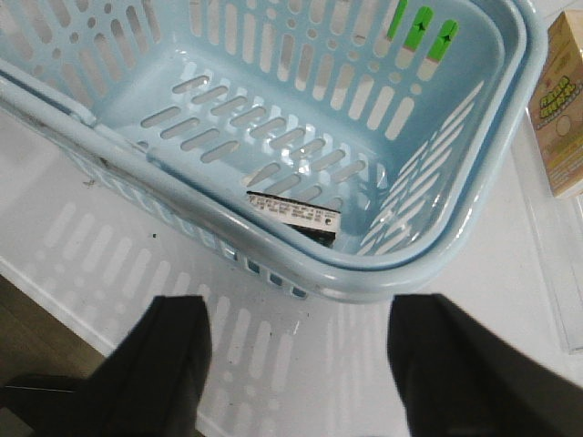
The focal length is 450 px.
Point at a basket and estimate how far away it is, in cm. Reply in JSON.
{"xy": [373, 111], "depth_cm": 39.2}
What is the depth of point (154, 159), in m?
0.202
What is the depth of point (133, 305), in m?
0.353
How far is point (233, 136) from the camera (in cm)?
41.9
